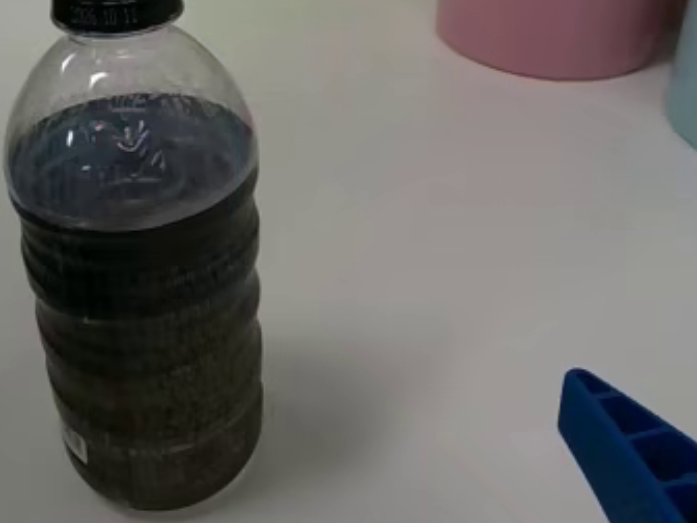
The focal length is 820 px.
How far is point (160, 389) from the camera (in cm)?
23.0
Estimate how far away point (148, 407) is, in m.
0.234
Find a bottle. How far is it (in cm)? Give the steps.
Pixel: (131, 177)
Endpoints: (18, 212), (253, 206)
Size in the image = √((253 − 18)² + (212 − 206)²) = 235 px
Actual size ≈ 6.1 cm
Depth = focal length × actual size ÷ size in the image = 820 × 6.1 ÷ 235 = 21.3 cm
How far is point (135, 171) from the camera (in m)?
0.196
